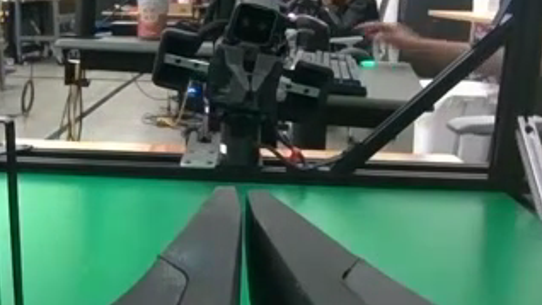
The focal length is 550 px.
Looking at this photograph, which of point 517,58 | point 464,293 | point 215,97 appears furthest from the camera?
point 517,58

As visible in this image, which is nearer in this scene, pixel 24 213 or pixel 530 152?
pixel 24 213

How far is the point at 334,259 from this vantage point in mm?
77

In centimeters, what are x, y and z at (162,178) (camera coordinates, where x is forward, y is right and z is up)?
(75.4, -15.1, -3.5)

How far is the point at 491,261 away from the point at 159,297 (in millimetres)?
583

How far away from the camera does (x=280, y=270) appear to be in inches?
3.11

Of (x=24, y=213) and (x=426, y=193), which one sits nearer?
(x=24, y=213)

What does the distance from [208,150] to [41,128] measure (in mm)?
3346

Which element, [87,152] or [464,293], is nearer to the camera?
[464,293]

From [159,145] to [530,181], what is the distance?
1.691 feet

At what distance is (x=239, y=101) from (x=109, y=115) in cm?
377.4

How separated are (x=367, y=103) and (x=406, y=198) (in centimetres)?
34.4

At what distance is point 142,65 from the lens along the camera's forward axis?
1.134 meters

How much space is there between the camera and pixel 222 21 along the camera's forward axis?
62.5cm

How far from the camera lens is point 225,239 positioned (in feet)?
0.266

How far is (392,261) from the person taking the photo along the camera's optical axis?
1.875ft

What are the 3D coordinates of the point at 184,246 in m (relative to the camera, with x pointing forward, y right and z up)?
(0.078, -0.012, -0.013)

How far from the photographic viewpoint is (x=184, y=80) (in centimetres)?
58.5

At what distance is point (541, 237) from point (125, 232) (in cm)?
45.5

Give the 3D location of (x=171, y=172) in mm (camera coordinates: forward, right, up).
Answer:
(759, -140, -28)

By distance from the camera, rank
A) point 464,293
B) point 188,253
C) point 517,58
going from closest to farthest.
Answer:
point 188,253, point 464,293, point 517,58

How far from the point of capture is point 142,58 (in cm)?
112.5

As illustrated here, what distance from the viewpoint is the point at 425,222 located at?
674mm
